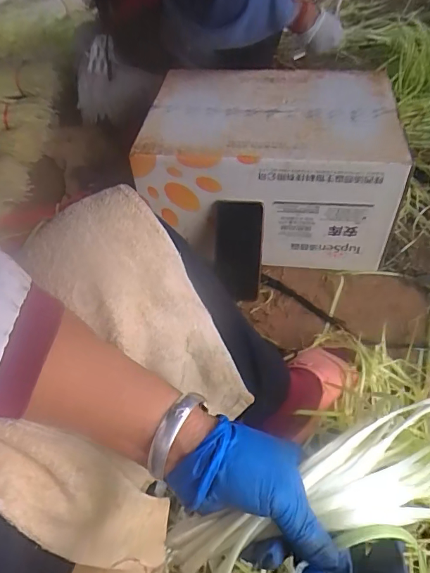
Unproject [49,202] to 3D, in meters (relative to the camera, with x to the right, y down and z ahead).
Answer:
(-0.369, -0.187, 0.973)

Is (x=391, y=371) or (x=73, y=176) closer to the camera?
(x=391, y=371)

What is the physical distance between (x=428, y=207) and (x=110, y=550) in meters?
0.87

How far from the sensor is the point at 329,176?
26.52 inches

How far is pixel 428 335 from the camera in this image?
721 mm

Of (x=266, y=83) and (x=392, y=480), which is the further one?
(x=266, y=83)

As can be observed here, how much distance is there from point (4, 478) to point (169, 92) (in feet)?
2.29

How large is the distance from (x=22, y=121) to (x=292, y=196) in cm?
77.3

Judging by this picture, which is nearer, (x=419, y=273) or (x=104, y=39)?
(x=419, y=273)

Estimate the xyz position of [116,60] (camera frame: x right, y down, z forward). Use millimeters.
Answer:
(-220, -506, 977)

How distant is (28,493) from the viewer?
0.920ft

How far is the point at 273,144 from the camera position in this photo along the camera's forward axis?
2.281 feet

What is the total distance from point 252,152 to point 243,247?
18.1 cm

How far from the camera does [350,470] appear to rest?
0.28 meters

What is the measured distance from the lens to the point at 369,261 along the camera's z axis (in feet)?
2.61

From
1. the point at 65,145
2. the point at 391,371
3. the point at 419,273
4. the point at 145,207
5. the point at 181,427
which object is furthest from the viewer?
the point at 65,145

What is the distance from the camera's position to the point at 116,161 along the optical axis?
3.097 ft

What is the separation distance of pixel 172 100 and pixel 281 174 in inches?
10.17

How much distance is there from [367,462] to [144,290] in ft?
0.64

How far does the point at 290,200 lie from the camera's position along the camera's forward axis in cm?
71.8

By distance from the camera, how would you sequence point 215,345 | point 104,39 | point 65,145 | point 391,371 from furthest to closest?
point 65,145 → point 104,39 → point 391,371 → point 215,345

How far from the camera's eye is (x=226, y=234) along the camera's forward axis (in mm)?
780

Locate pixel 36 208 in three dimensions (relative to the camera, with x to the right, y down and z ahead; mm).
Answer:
(-397, -174, 972)
